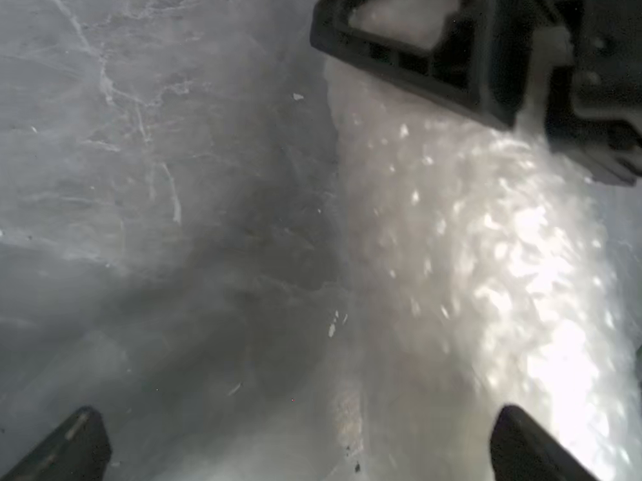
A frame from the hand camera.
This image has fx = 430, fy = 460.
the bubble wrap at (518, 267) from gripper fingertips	6 centimeters
